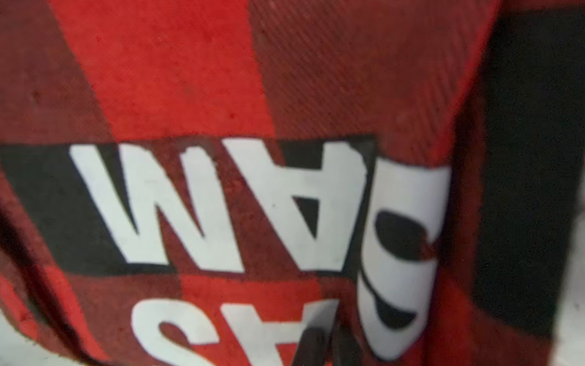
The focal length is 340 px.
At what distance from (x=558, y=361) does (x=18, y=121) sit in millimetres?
174

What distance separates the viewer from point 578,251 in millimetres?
84

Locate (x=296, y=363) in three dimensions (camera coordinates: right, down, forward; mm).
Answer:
(1, 38, 81)

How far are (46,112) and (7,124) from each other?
18mm

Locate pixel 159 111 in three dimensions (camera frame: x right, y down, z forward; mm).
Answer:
(-34, -18, 92)

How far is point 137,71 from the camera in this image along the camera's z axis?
88 mm

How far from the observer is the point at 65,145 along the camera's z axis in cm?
10.8

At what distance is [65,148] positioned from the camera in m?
0.109

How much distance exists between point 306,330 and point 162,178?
57 millimetres

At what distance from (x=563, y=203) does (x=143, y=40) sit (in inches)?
4.37

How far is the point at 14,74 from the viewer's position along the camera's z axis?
0.102 m

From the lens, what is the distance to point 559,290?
0.089 meters

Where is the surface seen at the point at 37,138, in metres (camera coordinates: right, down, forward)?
(-0.077, -0.013, 0.111)

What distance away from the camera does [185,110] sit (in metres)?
0.089

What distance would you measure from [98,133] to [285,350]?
0.322ft

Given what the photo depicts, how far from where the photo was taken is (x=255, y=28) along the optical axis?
0.072 metres

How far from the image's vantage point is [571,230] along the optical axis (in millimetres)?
83
